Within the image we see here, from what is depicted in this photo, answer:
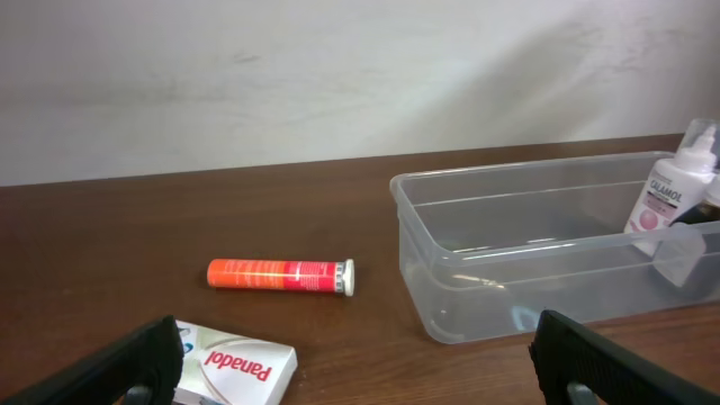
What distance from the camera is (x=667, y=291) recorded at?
31.1 centimetres

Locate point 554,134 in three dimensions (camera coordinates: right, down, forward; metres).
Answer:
(0.372, -0.134, 0.701)

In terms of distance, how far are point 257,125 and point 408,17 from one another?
0.291 metres

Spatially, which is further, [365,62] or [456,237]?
[365,62]

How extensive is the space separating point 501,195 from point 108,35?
1.807 feet

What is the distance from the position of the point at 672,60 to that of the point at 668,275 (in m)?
0.597

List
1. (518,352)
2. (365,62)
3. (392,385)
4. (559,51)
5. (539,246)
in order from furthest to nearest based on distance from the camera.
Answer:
(559,51)
(365,62)
(518,352)
(392,385)
(539,246)

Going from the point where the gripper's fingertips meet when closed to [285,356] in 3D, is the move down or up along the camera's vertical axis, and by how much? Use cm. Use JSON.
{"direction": "down", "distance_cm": 7.5}

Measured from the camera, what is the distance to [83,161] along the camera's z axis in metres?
0.565

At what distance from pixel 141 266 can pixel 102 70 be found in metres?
0.313

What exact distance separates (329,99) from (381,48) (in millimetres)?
114

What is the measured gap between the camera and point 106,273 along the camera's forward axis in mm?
380

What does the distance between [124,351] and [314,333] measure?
0.254m

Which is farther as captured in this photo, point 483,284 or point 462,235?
point 462,235

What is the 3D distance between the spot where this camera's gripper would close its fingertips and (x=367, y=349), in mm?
221

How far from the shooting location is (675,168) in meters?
0.345

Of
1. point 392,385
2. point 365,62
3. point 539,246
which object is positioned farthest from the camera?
point 365,62

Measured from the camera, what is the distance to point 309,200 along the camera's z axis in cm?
51.4

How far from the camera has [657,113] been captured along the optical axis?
2.364ft

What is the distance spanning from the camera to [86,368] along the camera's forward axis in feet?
0.216

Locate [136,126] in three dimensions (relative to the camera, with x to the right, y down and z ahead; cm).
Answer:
(-34.5, -11.9, 55.7)

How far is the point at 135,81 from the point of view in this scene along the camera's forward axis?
528 mm

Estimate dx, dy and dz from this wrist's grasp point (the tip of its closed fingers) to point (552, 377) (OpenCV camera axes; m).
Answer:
(0.047, 0.008, -0.008)

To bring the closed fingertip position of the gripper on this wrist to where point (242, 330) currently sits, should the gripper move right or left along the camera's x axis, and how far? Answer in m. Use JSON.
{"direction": "left", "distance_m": 0.102}

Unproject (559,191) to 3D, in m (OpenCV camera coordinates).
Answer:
(0.207, -0.013, 0.378)

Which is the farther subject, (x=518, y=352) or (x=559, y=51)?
(x=559, y=51)

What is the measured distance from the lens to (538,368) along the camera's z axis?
0.094 m
